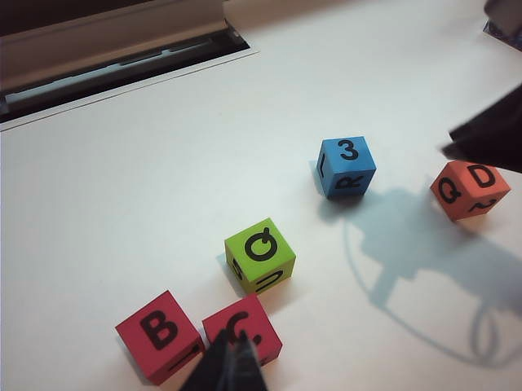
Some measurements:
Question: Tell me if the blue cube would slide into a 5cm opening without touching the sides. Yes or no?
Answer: no

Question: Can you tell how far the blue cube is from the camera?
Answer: roughly 41.3cm

